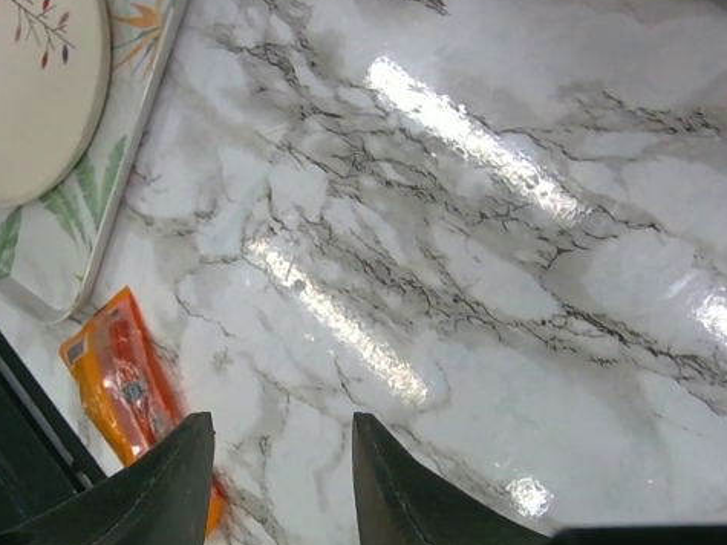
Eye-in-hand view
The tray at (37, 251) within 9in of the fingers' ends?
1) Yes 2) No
2
